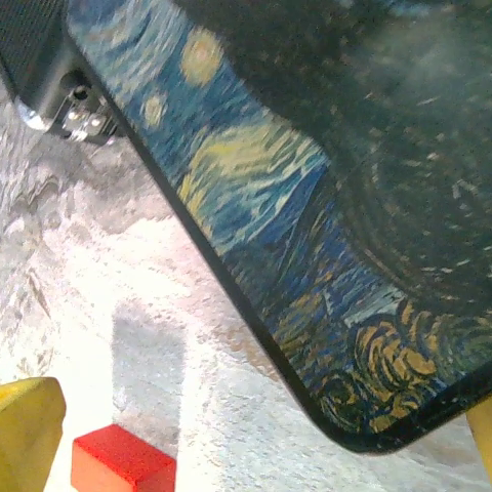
Question: how much do we shift the wrist sideways to center the fingers on the painted box at <355, 205>
Answer: 1.9 centimetres right

Question: Left of the end effector or right of it, where's the red block at <124, 461>?
Answer: left

Question: Along the approach axis only, how far from the fingertips to the red block at <124, 461>?
Answer: 7.8 centimetres

